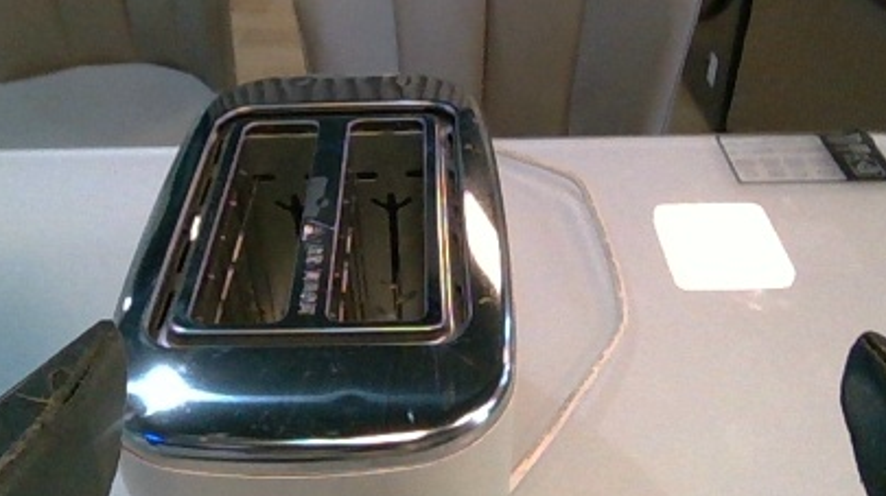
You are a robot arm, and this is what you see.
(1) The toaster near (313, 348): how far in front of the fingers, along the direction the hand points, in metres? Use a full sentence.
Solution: For the fingertips to be even with the toaster near (313, 348), the arm must advance 0.155 m.
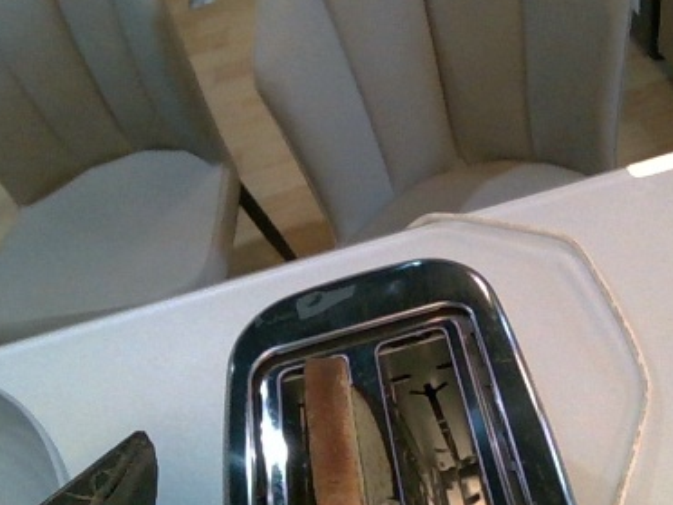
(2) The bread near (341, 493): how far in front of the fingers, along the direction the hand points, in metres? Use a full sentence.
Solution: For the fingertips to be even with the bread near (341, 493), the arm must advance 0.143 m.
